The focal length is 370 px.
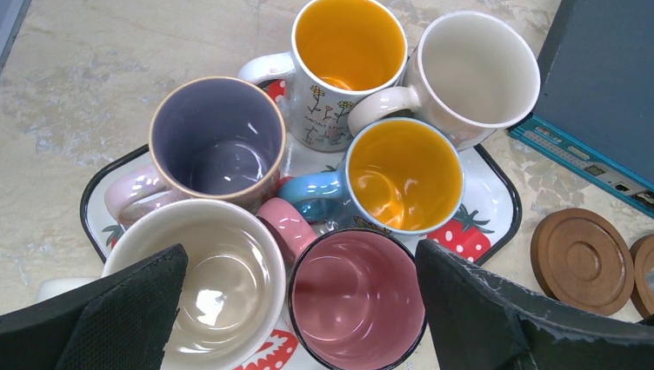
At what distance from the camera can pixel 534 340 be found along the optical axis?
6.8 cm

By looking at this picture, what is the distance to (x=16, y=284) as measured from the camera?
0.298 metres

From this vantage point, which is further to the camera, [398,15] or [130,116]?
[398,15]

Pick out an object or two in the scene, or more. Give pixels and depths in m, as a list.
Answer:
- strawberry-print tray [495,220]: 0.379 m

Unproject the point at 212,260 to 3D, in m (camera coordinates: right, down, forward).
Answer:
(-0.095, 0.063, 0.309)

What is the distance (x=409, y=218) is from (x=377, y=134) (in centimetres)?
9.5

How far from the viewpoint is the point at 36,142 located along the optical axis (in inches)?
13.10

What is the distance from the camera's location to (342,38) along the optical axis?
0.315m

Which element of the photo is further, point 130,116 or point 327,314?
point 130,116

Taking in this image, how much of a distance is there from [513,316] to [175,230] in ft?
0.638

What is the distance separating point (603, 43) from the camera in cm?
42.3

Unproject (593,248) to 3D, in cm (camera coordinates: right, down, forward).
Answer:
(27.7, 6.6, 38.7)

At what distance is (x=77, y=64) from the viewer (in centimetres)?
36.0

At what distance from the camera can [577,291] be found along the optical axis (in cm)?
36.9

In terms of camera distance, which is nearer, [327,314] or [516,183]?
[327,314]

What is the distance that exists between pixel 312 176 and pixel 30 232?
0.250 metres

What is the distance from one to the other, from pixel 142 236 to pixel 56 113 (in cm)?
22.8

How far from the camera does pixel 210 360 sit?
0.651 ft
